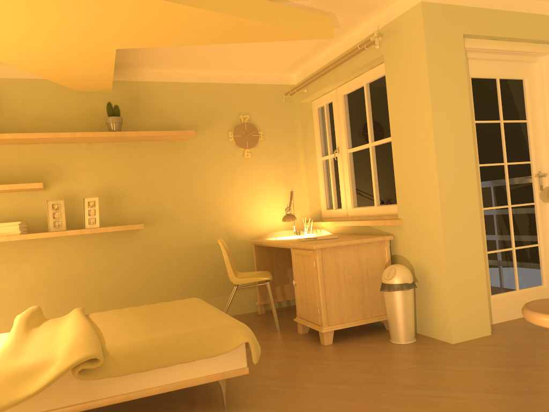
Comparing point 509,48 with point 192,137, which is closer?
point 509,48

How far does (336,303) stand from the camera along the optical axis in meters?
3.46

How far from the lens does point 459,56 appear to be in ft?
10.8

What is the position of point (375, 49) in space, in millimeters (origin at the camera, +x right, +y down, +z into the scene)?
(783, -1218, 3704)

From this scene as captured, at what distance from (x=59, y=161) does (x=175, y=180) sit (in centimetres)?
101

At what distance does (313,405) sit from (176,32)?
7.60ft

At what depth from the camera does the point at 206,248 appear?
4.60 meters

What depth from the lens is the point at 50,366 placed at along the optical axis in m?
2.05

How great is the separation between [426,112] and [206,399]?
2.28m

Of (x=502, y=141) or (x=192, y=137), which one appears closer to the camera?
(x=502, y=141)

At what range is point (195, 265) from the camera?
4.55 m

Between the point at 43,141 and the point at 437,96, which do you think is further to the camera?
the point at 43,141

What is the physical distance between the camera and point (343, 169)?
14.9 feet

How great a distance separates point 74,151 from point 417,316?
317 centimetres

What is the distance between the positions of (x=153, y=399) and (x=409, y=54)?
2771 mm

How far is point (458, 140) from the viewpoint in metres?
3.26

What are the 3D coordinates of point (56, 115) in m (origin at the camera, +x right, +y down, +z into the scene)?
(-1.90, -0.79, 4.14)

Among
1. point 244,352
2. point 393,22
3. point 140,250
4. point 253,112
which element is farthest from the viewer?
point 253,112

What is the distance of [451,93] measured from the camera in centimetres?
325

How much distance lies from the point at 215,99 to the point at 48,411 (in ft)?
10.8

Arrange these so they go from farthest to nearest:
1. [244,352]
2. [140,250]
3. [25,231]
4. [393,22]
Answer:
[140,250], [25,231], [393,22], [244,352]

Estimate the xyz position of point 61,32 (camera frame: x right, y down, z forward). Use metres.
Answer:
(-1.27, -1.03, 2.83)

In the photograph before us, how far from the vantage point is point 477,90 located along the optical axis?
11.9ft
